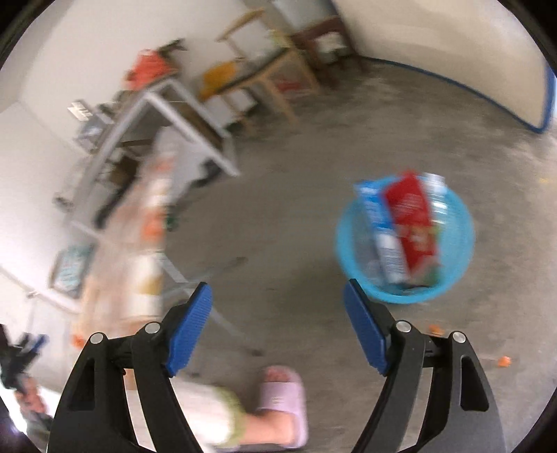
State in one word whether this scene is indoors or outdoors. Indoors
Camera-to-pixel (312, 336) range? Roughly 527mm.
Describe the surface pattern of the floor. Mottled grey with speckles
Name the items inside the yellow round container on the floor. The round container is blue, not yellow; it holds a red item and blue-and-white items.
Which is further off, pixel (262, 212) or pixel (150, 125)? Pixel (150, 125).
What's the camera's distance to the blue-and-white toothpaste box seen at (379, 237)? Roughly 345mm.
